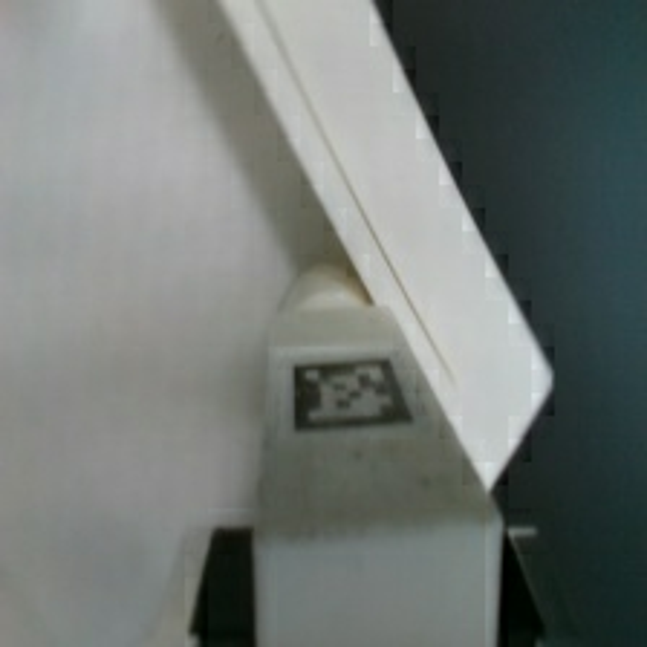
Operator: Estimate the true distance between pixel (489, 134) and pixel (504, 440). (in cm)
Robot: 5.5 centimeters
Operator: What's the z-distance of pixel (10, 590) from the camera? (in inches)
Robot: 6.0 inches
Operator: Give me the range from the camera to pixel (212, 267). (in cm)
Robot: 14.4 centimeters
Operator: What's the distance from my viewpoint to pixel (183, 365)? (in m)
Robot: 0.147 meters
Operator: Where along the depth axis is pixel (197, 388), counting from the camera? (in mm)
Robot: 148 millimeters
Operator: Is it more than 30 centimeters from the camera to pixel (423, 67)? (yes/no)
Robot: no
